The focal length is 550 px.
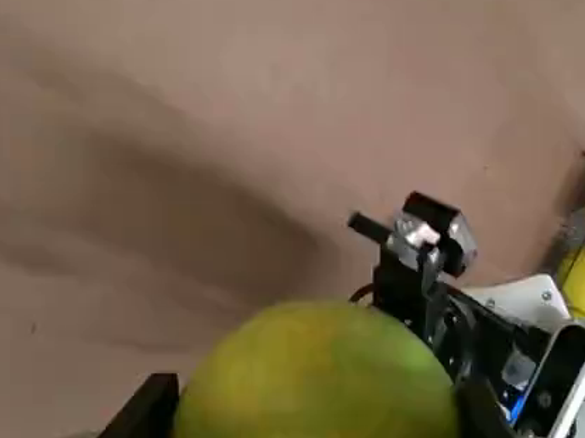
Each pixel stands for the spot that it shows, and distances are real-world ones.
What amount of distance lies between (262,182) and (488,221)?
1.133 feet

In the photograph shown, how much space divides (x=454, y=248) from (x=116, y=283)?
12.08 inches

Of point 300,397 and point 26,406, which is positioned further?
point 26,406

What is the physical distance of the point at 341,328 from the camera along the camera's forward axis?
135mm

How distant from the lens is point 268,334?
13.6cm

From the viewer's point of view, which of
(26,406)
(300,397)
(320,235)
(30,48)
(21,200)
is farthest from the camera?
(320,235)

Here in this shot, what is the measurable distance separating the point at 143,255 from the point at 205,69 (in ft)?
0.551

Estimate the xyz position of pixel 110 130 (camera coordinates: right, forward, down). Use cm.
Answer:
(-13.8, 43.4, -6.8)

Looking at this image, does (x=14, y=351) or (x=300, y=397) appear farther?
(x=14, y=351)

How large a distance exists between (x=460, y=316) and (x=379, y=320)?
213 mm

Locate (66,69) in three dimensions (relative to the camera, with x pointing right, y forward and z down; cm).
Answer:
(-15.8, 40.2, -10.6)

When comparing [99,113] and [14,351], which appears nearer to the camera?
[99,113]

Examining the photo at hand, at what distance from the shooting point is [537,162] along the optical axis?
0.706 meters

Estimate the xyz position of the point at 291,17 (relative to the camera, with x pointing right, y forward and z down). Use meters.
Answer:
(-0.001, 0.464, -0.171)

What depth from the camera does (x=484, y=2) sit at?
1.820 feet

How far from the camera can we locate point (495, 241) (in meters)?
0.731

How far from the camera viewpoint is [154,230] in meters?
0.485

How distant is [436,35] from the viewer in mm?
543

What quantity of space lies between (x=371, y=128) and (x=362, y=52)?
0.078 m

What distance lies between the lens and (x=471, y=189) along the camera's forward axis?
66.3cm

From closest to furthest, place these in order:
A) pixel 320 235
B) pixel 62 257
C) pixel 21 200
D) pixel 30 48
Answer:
pixel 30 48 → pixel 21 200 → pixel 62 257 → pixel 320 235

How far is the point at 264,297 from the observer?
574 mm

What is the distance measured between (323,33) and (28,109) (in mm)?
244
